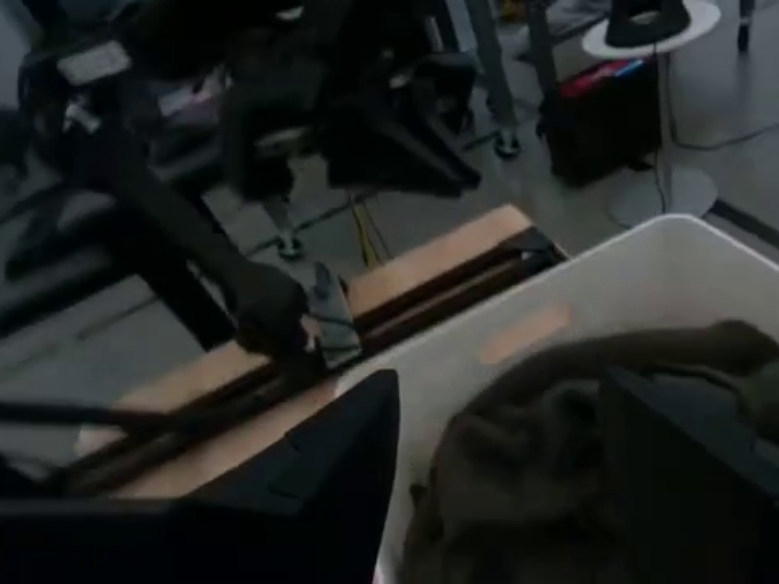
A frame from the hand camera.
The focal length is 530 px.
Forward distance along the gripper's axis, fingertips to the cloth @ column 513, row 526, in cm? 14.6 cm
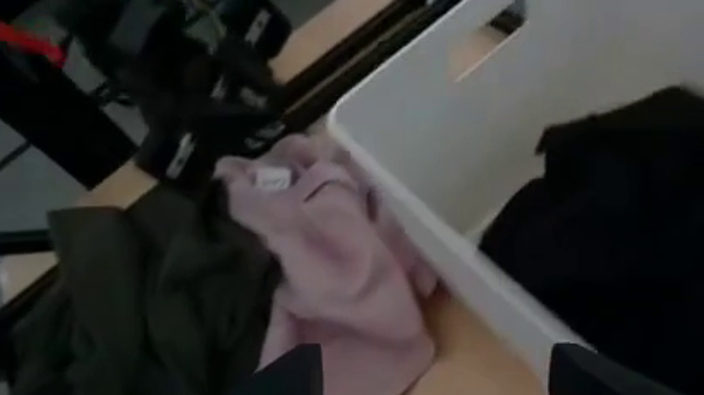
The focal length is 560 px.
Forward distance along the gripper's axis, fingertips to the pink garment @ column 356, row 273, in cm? 37.0 cm
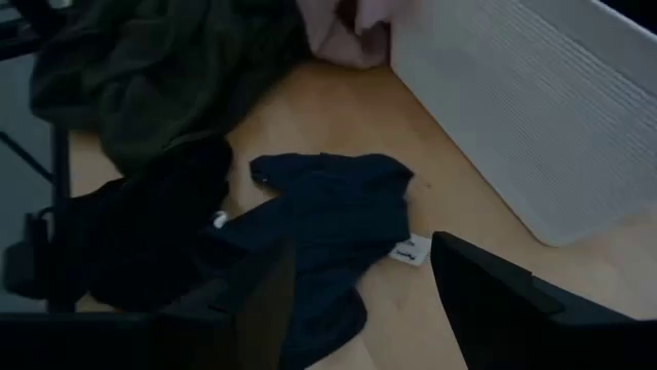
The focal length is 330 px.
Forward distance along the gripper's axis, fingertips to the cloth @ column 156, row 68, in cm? 31.2 cm
